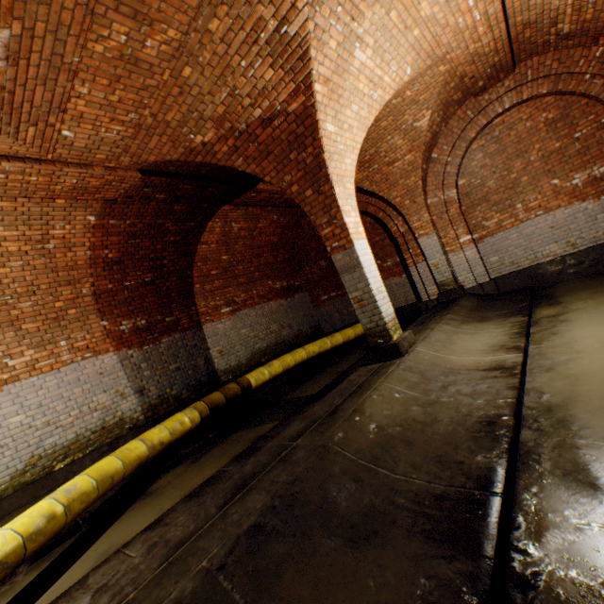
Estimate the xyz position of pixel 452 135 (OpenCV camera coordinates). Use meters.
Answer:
(3.74, -4.14, 7.51)

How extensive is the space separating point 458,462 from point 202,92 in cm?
488

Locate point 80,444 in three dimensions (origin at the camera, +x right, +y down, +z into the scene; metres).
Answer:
(-4.03, 2.60, 5.50)

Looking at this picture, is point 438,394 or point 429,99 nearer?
point 438,394

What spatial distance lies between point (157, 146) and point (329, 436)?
4674 mm

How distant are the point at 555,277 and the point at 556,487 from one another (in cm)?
710

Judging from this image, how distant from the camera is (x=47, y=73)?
3.01 metres

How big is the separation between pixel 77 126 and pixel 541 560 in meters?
5.82

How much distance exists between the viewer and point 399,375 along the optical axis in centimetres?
384

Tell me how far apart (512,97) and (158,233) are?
8536 millimetres

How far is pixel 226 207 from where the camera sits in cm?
762

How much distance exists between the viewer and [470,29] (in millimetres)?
4707

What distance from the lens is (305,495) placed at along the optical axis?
7.19ft

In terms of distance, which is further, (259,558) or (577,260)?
(577,260)

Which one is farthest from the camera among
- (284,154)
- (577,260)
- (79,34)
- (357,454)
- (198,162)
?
(577,260)

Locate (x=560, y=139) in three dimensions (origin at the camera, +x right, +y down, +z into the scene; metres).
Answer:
(5.73, -3.61, 6.70)

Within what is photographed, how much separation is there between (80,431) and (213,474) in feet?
11.0

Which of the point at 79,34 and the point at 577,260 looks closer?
the point at 79,34

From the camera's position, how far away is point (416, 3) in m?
3.98

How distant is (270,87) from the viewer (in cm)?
383

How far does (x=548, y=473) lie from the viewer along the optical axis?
205 cm

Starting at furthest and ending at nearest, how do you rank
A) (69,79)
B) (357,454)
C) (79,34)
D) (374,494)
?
(69,79) > (79,34) > (357,454) > (374,494)

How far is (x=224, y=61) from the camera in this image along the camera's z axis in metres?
3.56
